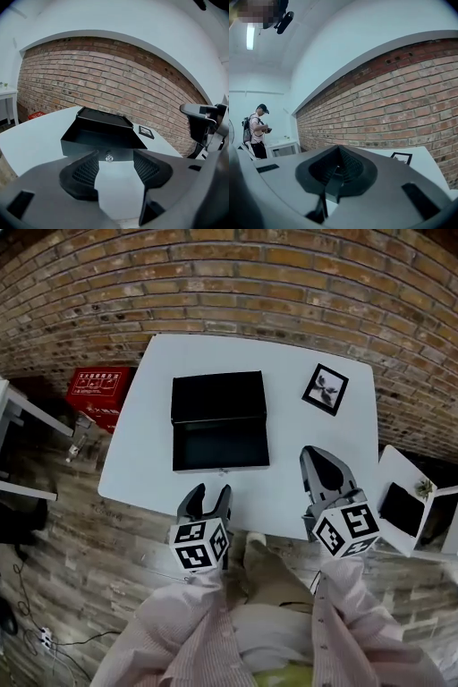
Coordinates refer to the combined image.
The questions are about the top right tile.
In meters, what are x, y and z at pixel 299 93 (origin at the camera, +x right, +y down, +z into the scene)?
(-0.843, -0.409, 1.118)

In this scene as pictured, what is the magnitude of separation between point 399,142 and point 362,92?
1.495ft

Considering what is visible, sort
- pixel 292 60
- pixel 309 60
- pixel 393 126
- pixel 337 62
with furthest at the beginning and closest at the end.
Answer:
pixel 292 60 → pixel 309 60 → pixel 337 62 → pixel 393 126

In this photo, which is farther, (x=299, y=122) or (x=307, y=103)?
(x=299, y=122)

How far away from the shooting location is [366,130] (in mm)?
510

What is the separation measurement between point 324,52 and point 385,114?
931 millimetres

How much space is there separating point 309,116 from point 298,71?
3.926 feet

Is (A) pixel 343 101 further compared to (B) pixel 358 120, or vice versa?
(A) pixel 343 101

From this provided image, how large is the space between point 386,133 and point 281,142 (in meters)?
1.610

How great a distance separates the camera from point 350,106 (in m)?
0.602

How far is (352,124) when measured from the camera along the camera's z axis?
590mm

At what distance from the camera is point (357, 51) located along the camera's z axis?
14.94 inches

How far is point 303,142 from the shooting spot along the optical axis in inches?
55.23

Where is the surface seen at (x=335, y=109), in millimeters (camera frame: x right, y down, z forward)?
(-84, -55, 717)

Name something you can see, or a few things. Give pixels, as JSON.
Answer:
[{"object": "person", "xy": [257, 131]}]

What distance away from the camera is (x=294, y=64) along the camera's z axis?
1663 millimetres

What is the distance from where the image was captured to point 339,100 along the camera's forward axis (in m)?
0.680

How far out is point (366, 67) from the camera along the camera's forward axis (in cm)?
48.5
